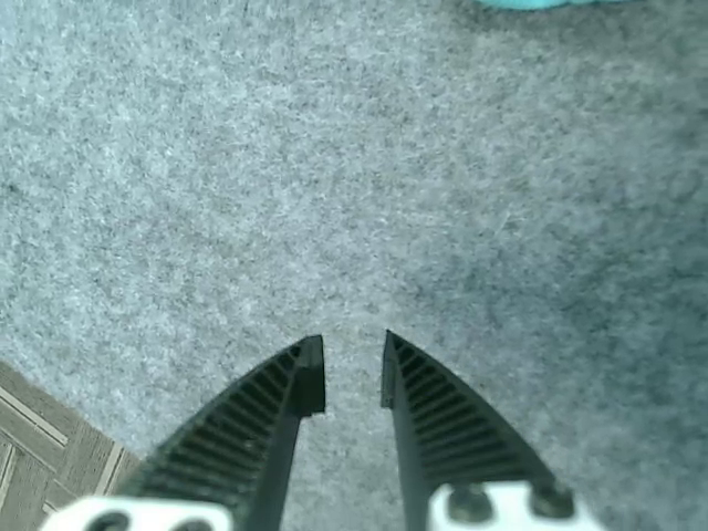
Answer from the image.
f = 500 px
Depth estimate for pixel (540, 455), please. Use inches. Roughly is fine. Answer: 6 inches
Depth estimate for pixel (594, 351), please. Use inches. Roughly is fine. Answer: 6 inches
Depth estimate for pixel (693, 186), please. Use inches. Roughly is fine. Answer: 5 inches
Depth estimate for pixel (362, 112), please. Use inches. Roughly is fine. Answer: 6 inches
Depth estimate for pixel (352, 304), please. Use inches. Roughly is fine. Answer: 7 inches
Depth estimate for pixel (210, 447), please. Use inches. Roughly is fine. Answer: 4 inches
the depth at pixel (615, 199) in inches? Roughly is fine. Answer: 5 inches
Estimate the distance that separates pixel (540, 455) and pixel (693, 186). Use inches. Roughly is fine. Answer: 3 inches
